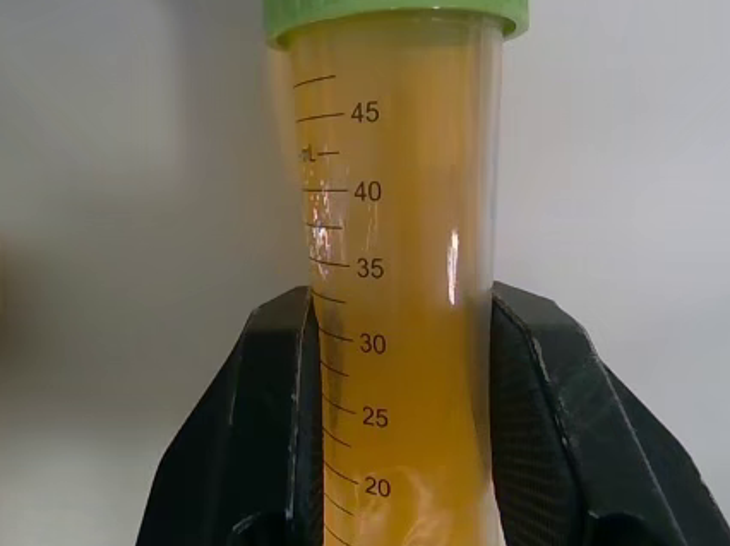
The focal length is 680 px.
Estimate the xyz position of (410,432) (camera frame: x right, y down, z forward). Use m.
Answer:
(0.006, 0.021, 0.091)

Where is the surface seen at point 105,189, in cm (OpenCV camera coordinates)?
(-4.2, -1.4, 10.7)

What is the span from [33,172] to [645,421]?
0.09 meters

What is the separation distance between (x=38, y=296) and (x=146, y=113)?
0.03 meters

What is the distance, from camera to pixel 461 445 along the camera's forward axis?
0.09 metres

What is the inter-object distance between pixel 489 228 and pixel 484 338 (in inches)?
0.59

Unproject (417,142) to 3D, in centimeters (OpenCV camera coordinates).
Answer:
(0.6, -1.6, 8.4)

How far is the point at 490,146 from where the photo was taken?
91mm

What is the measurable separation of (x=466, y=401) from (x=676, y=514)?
3.3 cm

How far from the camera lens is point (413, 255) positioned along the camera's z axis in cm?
8.6

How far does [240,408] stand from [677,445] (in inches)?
1.73

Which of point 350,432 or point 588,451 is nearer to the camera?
point 588,451

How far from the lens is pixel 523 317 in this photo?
8.6cm

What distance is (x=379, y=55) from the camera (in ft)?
0.27

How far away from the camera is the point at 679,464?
6.6cm

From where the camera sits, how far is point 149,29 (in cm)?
10.5

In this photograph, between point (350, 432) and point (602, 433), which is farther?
point (350, 432)

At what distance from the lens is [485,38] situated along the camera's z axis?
8.5 cm

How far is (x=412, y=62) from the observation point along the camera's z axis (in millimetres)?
82

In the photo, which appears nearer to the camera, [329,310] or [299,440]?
[299,440]

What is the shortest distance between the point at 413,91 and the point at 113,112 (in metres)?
0.05
